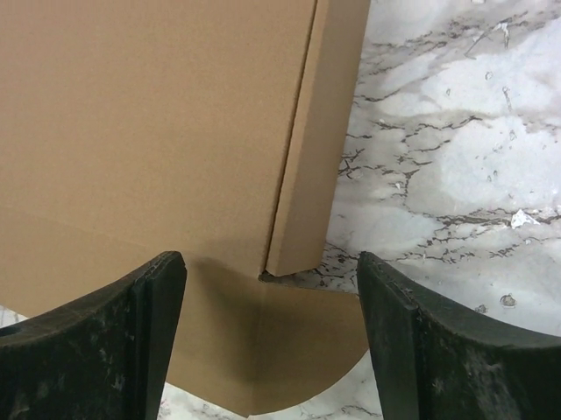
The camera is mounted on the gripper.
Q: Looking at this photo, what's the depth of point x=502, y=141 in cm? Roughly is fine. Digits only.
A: 18
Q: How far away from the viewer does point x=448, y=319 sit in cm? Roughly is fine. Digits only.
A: 8
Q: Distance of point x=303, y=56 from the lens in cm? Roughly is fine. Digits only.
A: 15
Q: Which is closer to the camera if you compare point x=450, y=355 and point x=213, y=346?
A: point x=450, y=355
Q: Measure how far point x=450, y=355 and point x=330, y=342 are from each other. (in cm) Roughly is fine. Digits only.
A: 11
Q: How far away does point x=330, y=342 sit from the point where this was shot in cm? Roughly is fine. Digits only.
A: 17
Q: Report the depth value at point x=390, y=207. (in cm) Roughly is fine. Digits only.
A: 19
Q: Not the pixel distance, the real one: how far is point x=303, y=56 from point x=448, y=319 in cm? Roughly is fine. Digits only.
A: 11
